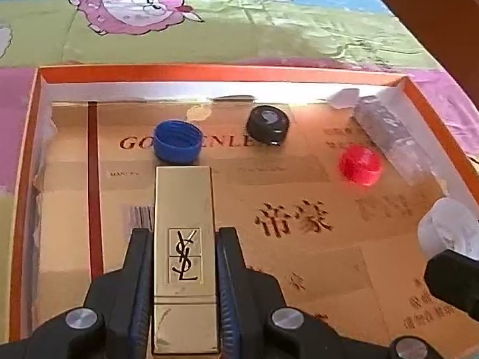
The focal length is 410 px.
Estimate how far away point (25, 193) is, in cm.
20.0
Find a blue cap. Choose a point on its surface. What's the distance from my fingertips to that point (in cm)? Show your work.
Where the fingertips would meet: at (185, 241), depth ≈ 13.1 cm
Blue cap: at (177, 140), depth ≈ 25.2 cm
Forward = object depth − fingertip depth = 25.2 − 13.1 = 12.1 cm
Right of the fingertips ≈ -0.6 cm
Down from the fingertips ≈ -3.2 cm
Distance = √(forward² + right² + down²) = √(12.1² + (-0.6)² + (-3.2)²) = 12.5 cm
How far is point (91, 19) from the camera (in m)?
0.376
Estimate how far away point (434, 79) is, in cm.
39.3
